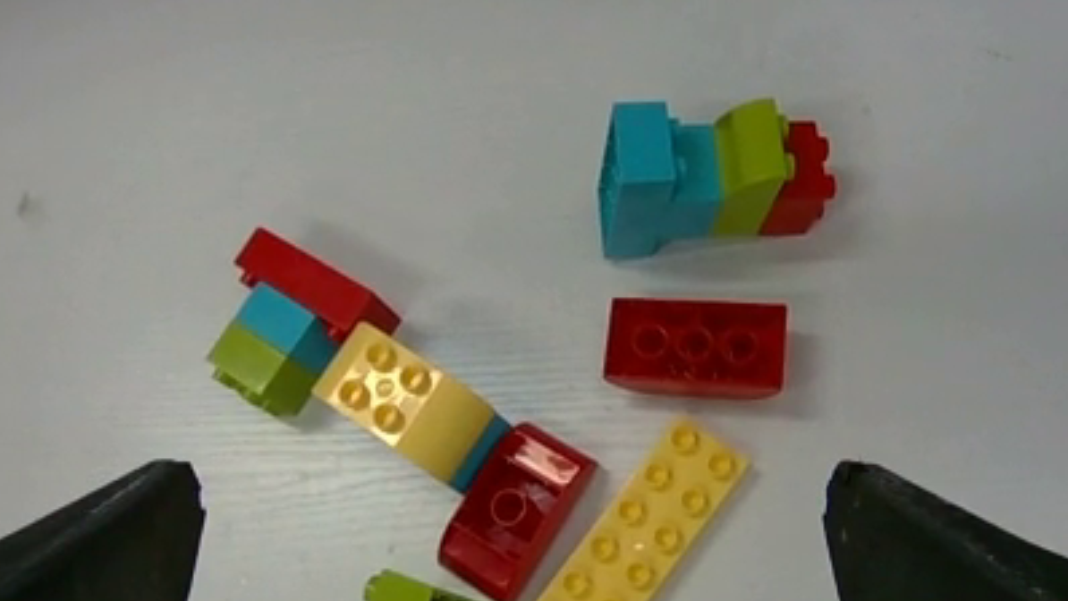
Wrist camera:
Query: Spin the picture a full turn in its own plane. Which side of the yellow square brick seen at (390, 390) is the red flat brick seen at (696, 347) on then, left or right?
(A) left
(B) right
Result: B
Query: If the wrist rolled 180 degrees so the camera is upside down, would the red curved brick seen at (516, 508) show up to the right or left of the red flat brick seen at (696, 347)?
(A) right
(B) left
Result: A
